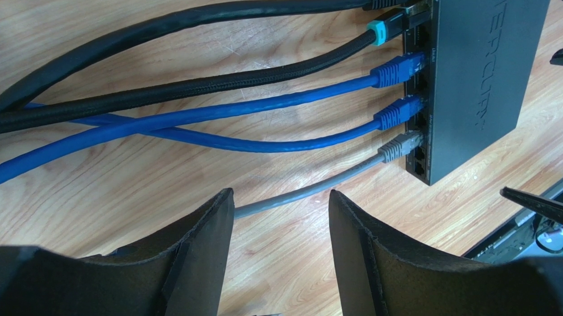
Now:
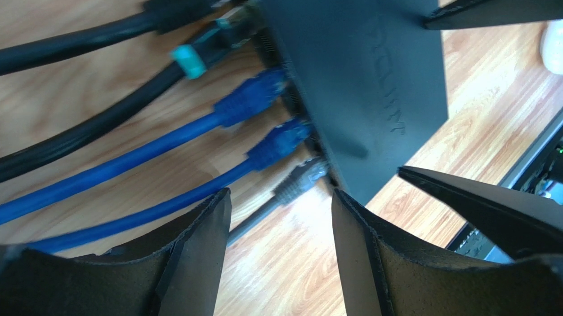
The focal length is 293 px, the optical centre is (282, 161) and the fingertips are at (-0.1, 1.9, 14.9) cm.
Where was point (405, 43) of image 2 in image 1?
[507, 56]
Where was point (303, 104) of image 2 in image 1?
[431, 85]
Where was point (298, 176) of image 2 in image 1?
[401, 142]
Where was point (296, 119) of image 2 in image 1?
[416, 95]
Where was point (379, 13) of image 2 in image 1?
[503, 27]
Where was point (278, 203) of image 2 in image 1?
[382, 158]
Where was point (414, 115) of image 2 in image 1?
[494, 116]
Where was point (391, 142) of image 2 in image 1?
[471, 133]
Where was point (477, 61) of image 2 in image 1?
[543, 88]
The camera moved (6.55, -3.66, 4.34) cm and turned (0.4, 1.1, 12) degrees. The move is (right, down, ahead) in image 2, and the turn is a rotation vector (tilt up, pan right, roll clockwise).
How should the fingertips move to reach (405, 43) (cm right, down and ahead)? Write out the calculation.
Match in image 1: (507, 56)
Lens distortion: small
Without the rotation = (507, 56) rotated by (-0.4, -1.1, -12) degrees = (472, 17)
Parallax in x = 472 - 405 = 67 px
Pixels from centre = 472 - 282 = 190 px
Depth = (focal length * move right - pixels from centre * move ahead) / parallax = (293 * 6.55 - 190 * 4.34) / 67 = (1919.15 - 824.6) / 67 = 1094.55 / 67 = 16.3 cm
Right of the camera = (x - centre x) * depth / focal length = (405 - 282) * 16.3 / 293 = 6.8 cm
Down from the camera = (y - centre y) * depth / focal length = (43 - 161) * 16.3 / 293 = -6.6 cm
From the fingertips = (right, down, depth) - fingertips = (6.8, -6.6, 16.3) - (-0.1, 1.9, 14.9) = (6.9, -8.5, 1.4) cm
Between the fingers? no
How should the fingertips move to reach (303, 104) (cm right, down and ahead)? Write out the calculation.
Match in image 1: (431, 85)
Lens distortion: small
Without the rotation = (431, 85) rotated by (-0.4, -1.1, -12) degrees = (405, 59)
Parallax in x = 405 - 303 = 102 px
Pixels from centre = 405 - 282 = 123 px
Depth = (focal length * move right - pixels from centre * move ahead) / parallax = (293 * 6.55 - 123 * 4.34) / 102 = (1919.15 - 533.82) / 102 = 1385.33 / 102 = 13.6 cm
Right of the camera = (x - centre x) * depth / focal length = (303 - 282) * 13.6 / 293 = 1.0 cm
Down from the camera = (y - centre y) * depth / focal length = (104 - 161) * 13.6 / 293 = -2.6 cm
From the fingertips = (right, down, depth) - fingertips = (1.0, -2.6, 13.6) - (-0.1, 1.9, 14.9) = (1.1, -4.5, -1.3) cm
Between the fingers? no
